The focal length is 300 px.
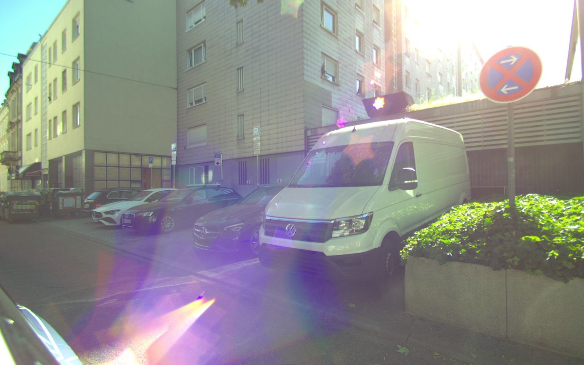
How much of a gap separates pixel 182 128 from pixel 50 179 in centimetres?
1168

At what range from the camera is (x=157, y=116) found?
21716mm

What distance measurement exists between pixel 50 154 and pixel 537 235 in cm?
2927

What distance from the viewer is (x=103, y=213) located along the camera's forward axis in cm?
1105

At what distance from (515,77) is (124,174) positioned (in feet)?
70.6

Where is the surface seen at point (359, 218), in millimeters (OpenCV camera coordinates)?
(902, 453, 3828)

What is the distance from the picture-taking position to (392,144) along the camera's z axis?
4.73 m

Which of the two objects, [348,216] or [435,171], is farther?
[435,171]

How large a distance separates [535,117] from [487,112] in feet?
4.98

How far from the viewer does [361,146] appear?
514 centimetres

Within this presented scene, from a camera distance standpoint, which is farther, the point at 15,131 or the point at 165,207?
the point at 15,131

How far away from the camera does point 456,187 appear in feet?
21.9

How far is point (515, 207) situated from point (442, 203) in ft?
6.88

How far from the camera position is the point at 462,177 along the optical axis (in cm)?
718

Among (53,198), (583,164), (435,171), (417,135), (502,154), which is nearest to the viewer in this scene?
(417,135)

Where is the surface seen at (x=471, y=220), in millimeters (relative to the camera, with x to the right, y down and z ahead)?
(2470, 509, 4062)

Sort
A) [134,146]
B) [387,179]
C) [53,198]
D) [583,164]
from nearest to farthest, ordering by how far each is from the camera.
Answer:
[387,179]
[583,164]
[53,198]
[134,146]

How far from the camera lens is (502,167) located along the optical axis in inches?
414

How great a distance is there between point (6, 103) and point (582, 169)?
52.2 metres

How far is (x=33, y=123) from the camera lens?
27.5 m

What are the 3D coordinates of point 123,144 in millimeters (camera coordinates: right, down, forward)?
(-10774, -2380, 19868)

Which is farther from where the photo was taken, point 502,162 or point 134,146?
point 134,146

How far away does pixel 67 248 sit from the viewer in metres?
8.01
